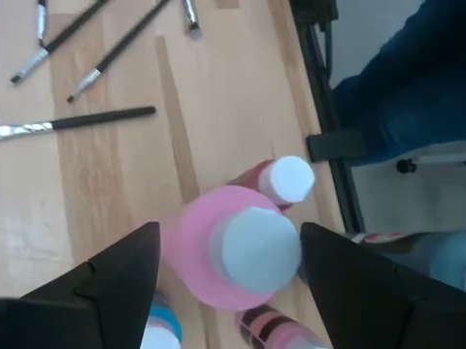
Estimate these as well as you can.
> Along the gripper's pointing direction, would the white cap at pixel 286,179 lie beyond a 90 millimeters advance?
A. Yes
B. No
B
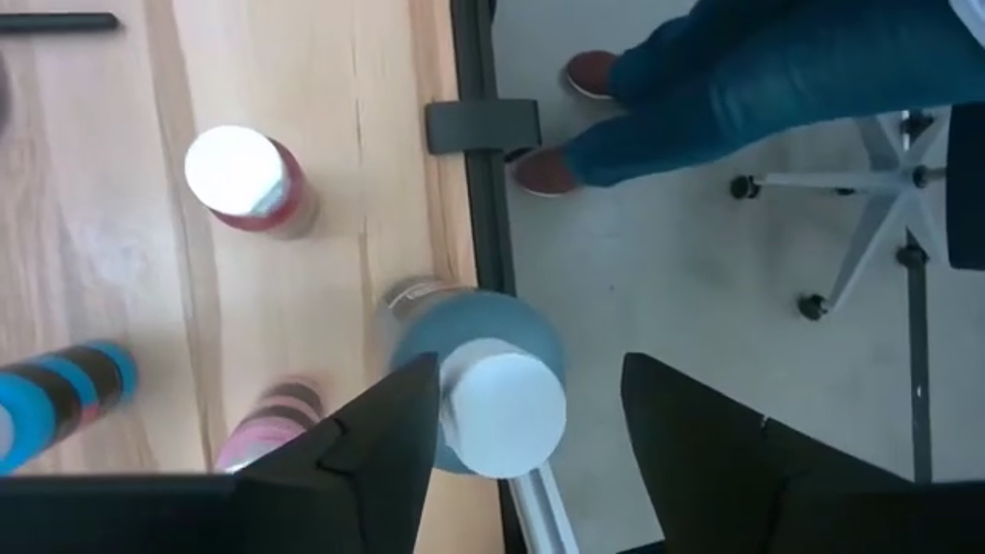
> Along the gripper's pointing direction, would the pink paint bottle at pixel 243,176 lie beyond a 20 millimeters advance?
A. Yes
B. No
A
